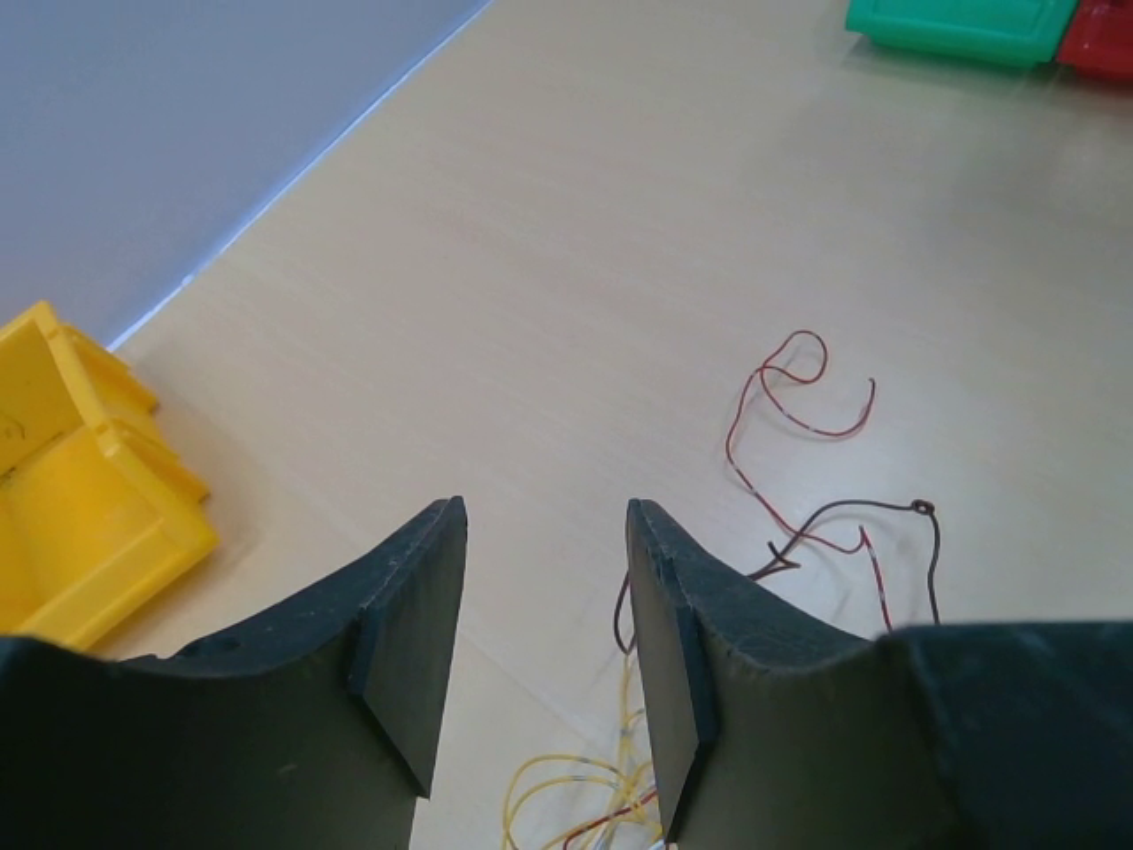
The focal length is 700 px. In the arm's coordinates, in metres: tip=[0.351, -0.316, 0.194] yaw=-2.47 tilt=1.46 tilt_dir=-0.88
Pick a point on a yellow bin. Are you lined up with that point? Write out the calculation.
Yellow bin: at (103, 523)
Going straight down, the gripper lands at: (653, 691)
Offset right in the image ≈ -0.314 m
Offset up in the image ≈ 0.108 m
Image right, in the arm's axes = (cos(yaw), sin(yaw)) = (cos(-2.47), sin(-2.47)) = (-0.783, -0.622)
Image up, in the arm's axes = (-sin(yaw), cos(yaw)) = (0.622, -0.783)
Move = offset right × image right + offset up × image up = -0.314 × (-0.783, -0.622) + 0.108 × (0.622, -0.783) = (0.313, 0.111) m
Target = tip + move = (0.351, -0.316) + (0.313, 0.111) = (0.664, -0.205) m
Length of the move = √(0.313² + 0.111²) = 0.332 m
Lined up (within 0.02 m)? 0.332 ≥ 0.02, so no
